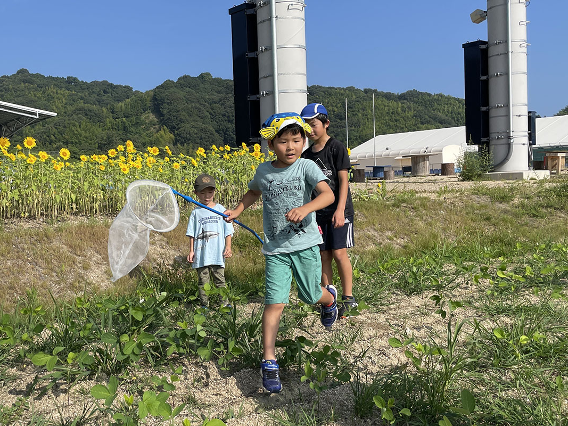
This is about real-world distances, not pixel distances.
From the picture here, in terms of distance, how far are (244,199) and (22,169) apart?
448cm

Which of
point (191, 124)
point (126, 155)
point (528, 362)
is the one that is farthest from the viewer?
point (191, 124)

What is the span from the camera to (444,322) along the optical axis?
11.0 ft

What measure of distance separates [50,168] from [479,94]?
40.5 ft

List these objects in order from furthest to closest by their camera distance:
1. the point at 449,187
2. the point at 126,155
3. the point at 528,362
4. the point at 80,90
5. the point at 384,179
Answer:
1. the point at 80,90
2. the point at 384,179
3. the point at 449,187
4. the point at 126,155
5. the point at 528,362

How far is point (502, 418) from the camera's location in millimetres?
2093

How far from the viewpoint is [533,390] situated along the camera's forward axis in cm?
235

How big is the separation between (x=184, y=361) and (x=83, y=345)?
576 millimetres

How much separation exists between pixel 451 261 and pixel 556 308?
5.29ft

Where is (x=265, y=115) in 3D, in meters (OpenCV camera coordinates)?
(-0.38, -1.99, 10.52)

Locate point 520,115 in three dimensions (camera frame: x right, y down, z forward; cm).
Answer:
(667, -274, 1452)

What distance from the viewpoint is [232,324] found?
9.56ft

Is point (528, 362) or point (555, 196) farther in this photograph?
point (555, 196)

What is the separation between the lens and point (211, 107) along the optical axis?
177ft

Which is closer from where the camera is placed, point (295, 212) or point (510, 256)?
point (295, 212)

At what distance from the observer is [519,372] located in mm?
2456

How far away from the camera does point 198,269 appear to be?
14.2ft

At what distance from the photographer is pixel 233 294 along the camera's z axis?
4.05 meters

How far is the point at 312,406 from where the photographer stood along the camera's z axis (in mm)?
2412

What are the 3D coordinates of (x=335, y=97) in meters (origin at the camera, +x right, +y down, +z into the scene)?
(7.72, -17.30, 76.93)

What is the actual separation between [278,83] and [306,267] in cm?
786

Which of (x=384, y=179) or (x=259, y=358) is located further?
(x=384, y=179)

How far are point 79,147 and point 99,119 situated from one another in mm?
25724
